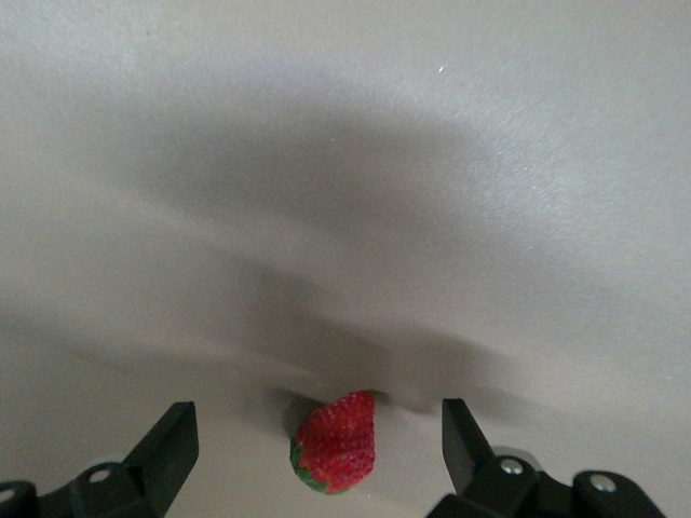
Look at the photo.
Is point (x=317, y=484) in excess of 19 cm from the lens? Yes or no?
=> No.
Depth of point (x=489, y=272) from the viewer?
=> 14.8 cm.
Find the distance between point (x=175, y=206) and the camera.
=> 15.6 cm.
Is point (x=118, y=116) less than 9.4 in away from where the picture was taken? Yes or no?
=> Yes.
